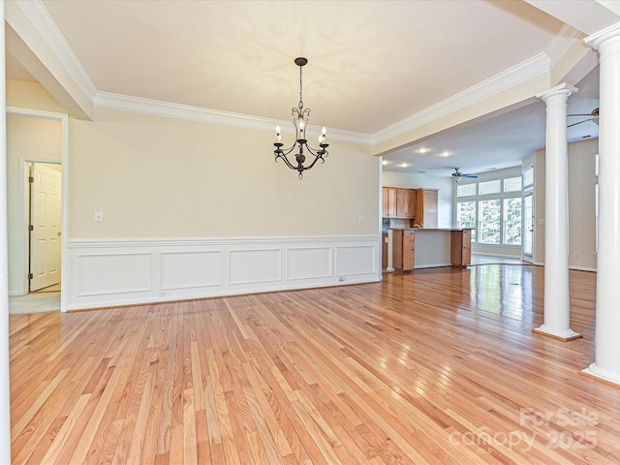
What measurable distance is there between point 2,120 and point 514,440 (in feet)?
8.97

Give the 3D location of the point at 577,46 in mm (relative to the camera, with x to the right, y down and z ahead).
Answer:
(2232, -1546, 2535)

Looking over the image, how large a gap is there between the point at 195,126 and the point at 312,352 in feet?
11.7

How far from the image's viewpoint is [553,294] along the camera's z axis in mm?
2945

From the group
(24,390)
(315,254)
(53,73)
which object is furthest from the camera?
(315,254)

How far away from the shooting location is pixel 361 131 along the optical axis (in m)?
5.37

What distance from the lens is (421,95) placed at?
3.89m

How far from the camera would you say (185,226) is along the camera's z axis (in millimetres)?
4355

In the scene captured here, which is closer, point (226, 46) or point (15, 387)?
point (15, 387)

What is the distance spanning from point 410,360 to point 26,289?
5573 mm

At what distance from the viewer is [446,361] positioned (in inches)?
94.4

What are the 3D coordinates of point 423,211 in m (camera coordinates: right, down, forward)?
(3.84, -0.70, 10.26)

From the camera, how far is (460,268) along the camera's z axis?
7.61 m

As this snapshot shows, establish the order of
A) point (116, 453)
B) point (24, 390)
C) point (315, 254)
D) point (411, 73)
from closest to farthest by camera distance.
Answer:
point (116, 453) < point (24, 390) < point (411, 73) < point (315, 254)

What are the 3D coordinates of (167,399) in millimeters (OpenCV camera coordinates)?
(-883, 1033, 1880)

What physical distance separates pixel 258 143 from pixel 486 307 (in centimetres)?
403

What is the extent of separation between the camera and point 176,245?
430 cm

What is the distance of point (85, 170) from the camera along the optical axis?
152 inches

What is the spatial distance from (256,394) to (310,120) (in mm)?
4026

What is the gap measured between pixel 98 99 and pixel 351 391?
446 centimetres

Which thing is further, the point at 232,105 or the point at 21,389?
the point at 232,105

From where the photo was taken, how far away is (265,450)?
4.78 feet
